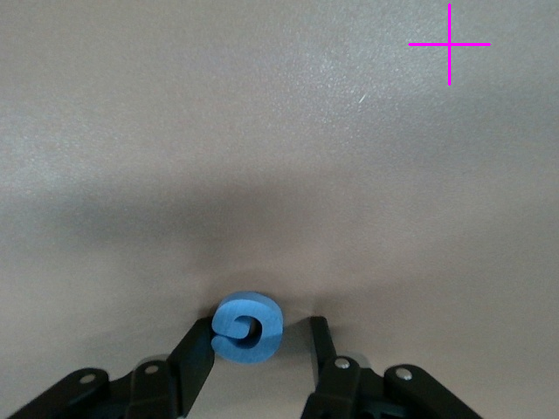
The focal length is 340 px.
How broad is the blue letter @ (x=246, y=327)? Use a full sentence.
The breadth of the blue letter @ (x=246, y=327) is about 3.1 centimetres.

